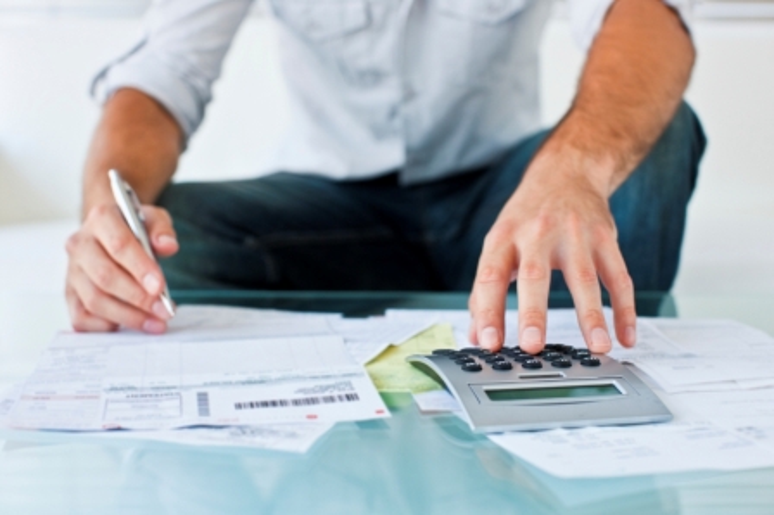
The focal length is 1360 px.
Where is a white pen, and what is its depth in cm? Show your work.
Pixel: (135, 223)
Endpoints: (113, 170), (173, 315)
Size in the image = √((173 - 113)² + (315 - 170)²) = 157 px
Real size ≈ 12.4 cm
Distance from the camera = focal length × real size / size in the image = 1360 × 12.4 / 157 = 107.4 cm
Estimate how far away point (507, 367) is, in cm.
80.4
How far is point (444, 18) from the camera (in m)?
1.521
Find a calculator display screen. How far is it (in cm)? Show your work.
Pixel: (551, 393)
Endpoints: (488, 394), (619, 391)
Size in the image = √((619 - 488)² + (394 - 391)²) = 131 px
Real size ≈ 7.6 cm
Distance from the camera = focal length × real size / size in the image = 1360 × 7.6 / 131 = 78.9 cm
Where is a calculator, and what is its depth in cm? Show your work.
Pixel: (541, 389)
Endpoints: (406, 358), (666, 406)
Size in the image = √((666 - 406)² + (406 - 358)²) = 264 px
Real size ≈ 15.3 cm
Distance from the camera = focal length × real size / size in the image = 1360 × 15.3 / 264 = 78.8 cm
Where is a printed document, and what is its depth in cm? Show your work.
Pixel: (194, 384)
Endpoints: (25, 387), (370, 381)
Size in the image = √((370 - 25)² + (387 - 381)²) = 345 px
Real size ≈ 21.4 cm
Distance from the camera = focal length × real size / size in the image = 1360 × 21.4 / 345 = 84.4 cm
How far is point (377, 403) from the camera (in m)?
0.813
